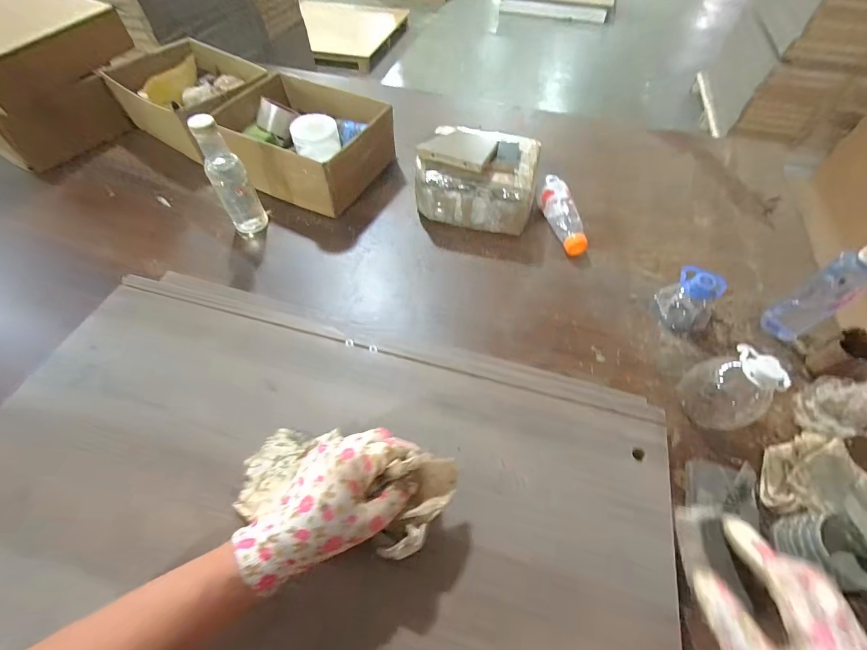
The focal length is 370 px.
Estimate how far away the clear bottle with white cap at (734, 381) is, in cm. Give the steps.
Opposite edges: (684, 413), (783, 367)
Real size ≈ 14.6 cm
Size in pixels = √((783 − 684)² + (413 − 367)²) = 109 px
Depth = focal length × real size / size in pixels = 370 × 14.6 / 109 = 49.6 cm
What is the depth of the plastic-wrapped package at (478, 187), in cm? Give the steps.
Opposite edges: (414, 170), (535, 188)
Real size ≈ 24.8 cm
Size in pixels = √((535 − 414)² + (188 − 170)²) = 122 px
Depth = focal length × real size / size in pixels = 370 × 24.8 / 122 = 75.2 cm
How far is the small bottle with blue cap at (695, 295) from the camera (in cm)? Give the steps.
Opposite edges: (706, 270), (671, 332)
Real size ≈ 11.7 cm
Size in pixels = √((706 − 671)² + (332 − 270)²) = 71 px
Depth = focal length × real size / size in pixels = 370 × 11.7 / 71 = 61.0 cm
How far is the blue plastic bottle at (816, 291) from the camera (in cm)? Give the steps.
Opposite edges: (762, 329), (866, 249)
Real size ≈ 19.7 cm
Size in pixels = √((866 − 762)² + (329 − 249)²) = 131 px
Depth = focal length × real size / size in pixels = 370 × 19.7 / 131 = 55.6 cm
